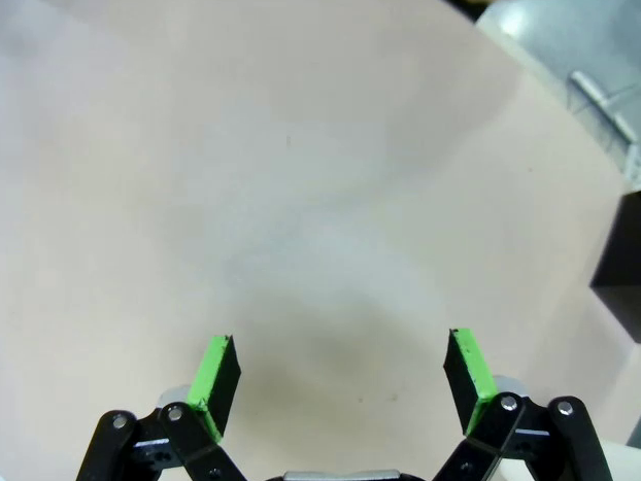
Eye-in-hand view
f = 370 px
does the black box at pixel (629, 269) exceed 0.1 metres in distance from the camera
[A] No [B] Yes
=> B
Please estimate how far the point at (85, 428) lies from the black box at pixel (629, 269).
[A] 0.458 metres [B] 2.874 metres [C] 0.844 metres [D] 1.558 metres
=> A
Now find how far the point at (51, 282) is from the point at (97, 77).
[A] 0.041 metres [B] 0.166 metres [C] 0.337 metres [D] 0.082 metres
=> B
